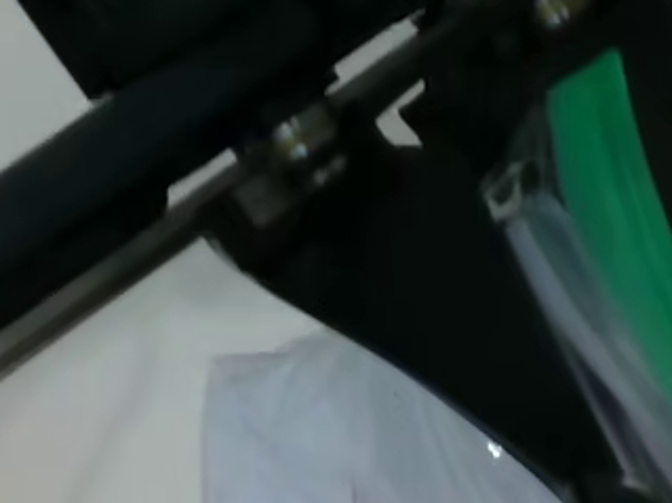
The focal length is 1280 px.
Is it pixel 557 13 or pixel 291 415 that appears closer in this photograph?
pixel 557 13

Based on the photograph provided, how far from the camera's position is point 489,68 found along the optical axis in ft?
0.47

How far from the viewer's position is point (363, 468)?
1.047 feet

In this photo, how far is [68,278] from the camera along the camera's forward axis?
0.14 m

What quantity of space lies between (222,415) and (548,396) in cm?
20.3

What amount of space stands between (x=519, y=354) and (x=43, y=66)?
31.3 centimetres

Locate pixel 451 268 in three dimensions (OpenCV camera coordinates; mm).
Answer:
(13, 2, 148)

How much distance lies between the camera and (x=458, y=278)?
14.7cm

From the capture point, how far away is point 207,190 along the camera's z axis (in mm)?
142

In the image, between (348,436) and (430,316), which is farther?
(348,436)

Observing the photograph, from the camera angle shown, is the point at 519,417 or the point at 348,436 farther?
the point at 348,436

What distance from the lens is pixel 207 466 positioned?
334 mm

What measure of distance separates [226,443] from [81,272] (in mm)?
200

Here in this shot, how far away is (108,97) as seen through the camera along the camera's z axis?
0.14 meters

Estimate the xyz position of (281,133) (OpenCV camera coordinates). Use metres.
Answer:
(-0.006, -0.013, 0.138)

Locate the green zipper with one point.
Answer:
[664, 327]

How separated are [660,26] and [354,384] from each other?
0.20m

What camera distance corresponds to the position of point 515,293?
14.7 cm
